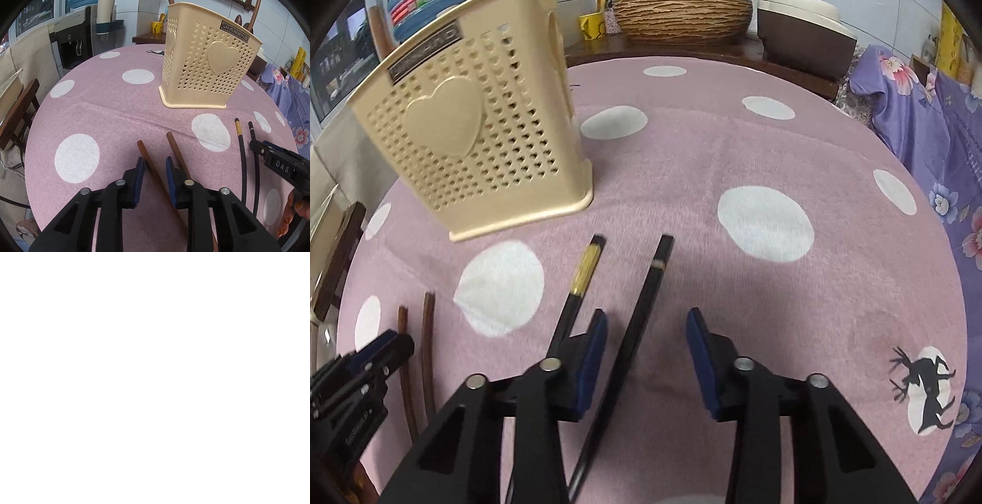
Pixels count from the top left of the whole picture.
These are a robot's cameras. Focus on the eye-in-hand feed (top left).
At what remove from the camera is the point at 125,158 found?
5.13 inches

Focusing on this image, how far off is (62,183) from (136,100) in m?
0.164

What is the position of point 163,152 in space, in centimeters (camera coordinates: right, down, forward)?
(1.0, 2.7, 13.9)

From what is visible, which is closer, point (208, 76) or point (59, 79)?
point (208, 76)

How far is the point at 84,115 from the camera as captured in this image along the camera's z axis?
0.160 m

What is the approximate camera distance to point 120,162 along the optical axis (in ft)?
0.416

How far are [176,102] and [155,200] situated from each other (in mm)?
142

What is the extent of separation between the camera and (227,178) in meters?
0.124

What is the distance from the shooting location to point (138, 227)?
87 mm

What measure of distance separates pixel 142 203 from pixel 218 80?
0.189m

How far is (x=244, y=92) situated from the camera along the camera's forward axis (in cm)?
27.4

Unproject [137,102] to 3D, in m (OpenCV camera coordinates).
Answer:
(-0.029, -0.044, 0.185)

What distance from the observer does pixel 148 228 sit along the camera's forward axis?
0.087m

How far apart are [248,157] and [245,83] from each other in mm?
346

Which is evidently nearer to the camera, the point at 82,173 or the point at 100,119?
the point at 82,173

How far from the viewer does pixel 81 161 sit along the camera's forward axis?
11.9 cm

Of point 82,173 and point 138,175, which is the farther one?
point 82,173

